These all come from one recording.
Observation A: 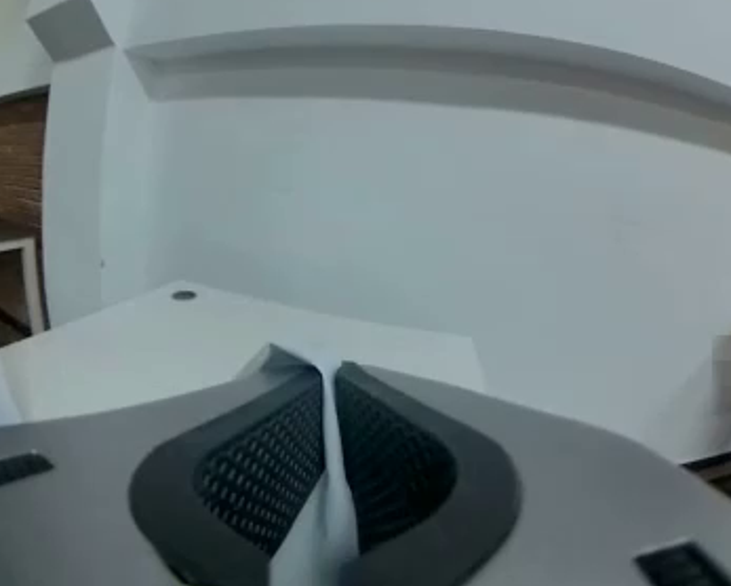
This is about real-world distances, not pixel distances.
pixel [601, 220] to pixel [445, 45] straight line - 0.606 m
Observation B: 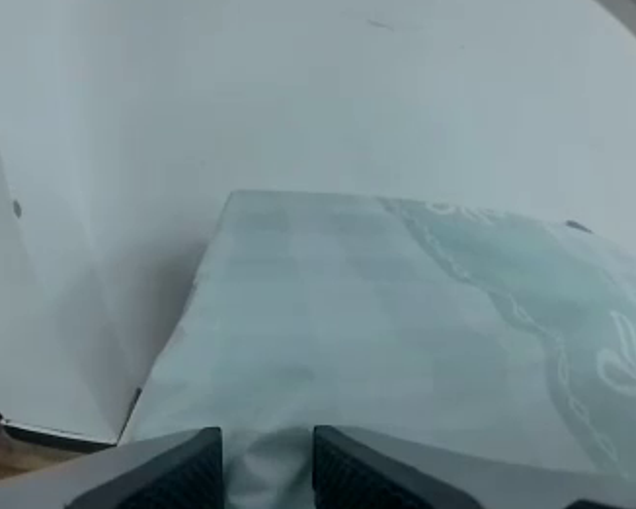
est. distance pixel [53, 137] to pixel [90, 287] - 0.342 m
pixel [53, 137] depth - 0.406 m
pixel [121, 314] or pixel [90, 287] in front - pixel [90, 287]
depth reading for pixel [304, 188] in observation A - 0.822 m
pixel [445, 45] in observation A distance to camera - 0.620 m
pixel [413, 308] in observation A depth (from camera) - 0.867 m
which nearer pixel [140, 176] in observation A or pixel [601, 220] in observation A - pixel [601, 220] in observation A
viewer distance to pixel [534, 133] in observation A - 0.671 m
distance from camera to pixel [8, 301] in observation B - 0.384 m
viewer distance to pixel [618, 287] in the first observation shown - 0.788 m
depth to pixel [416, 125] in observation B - 0.594 m
